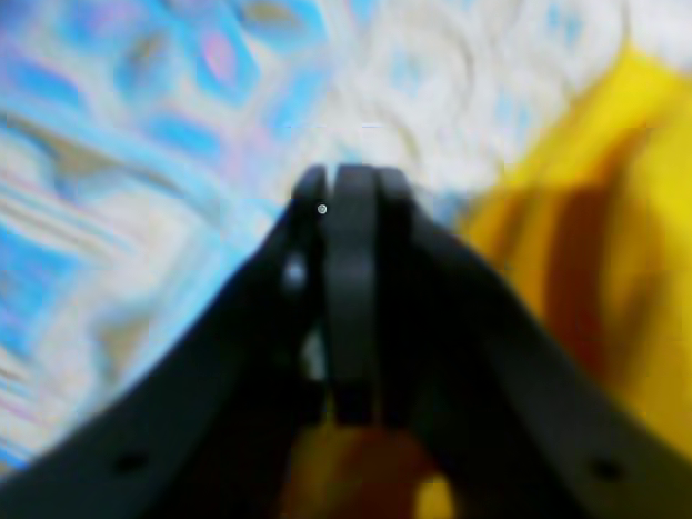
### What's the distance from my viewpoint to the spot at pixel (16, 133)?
15.4cm

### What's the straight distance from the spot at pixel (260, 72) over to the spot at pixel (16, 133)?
6.3cm

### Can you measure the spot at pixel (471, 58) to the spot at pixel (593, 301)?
6.5cm

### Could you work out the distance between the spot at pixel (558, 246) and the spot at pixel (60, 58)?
13.2cm

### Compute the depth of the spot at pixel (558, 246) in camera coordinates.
14.1cm

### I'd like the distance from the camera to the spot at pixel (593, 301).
13.7cm

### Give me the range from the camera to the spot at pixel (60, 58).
15.5cm

